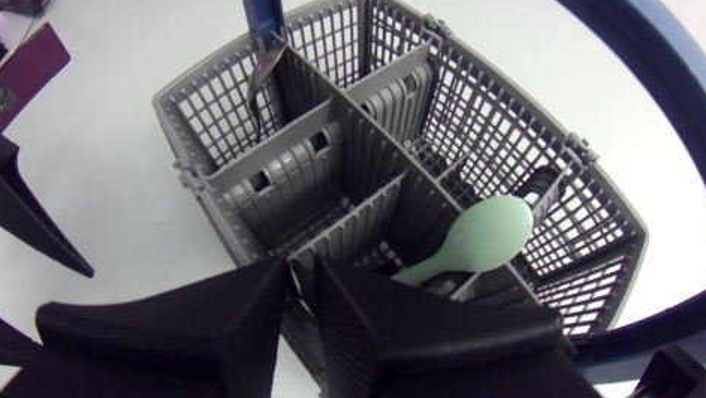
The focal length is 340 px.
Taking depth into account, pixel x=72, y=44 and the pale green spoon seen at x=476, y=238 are 58.4 cm apart.
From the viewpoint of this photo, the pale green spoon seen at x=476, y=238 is 11.6 cm away.
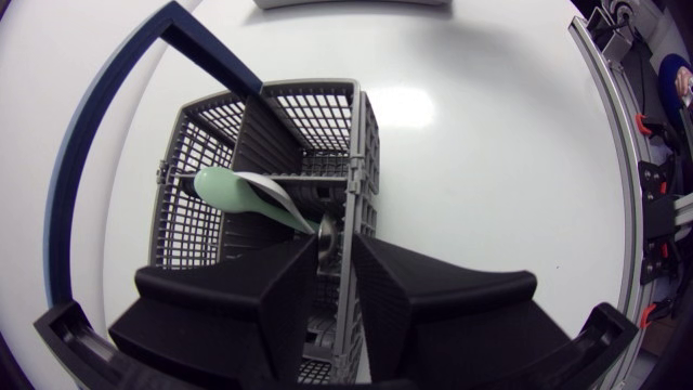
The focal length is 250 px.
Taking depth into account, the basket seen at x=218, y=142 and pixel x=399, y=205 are 18.2 cm apart.
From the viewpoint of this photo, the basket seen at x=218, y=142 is 21.3 cm away.
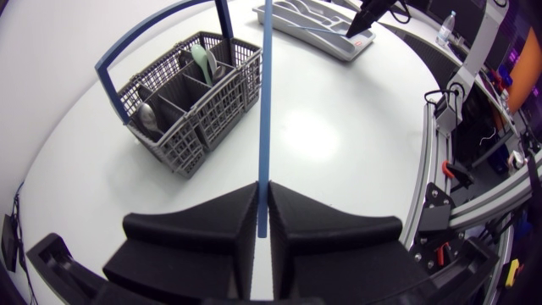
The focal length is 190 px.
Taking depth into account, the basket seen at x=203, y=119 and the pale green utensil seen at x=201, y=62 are 9.4 cm apart.
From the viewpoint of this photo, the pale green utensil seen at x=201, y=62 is 26.3 cm away.
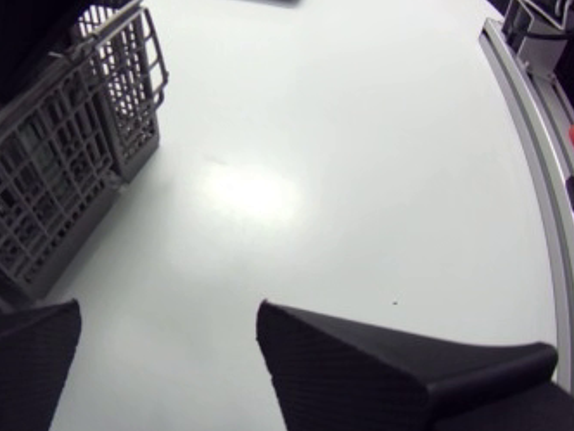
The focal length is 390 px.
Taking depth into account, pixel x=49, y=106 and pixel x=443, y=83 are 36.7 cm apart.
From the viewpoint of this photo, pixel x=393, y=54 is 39.0 cm away.
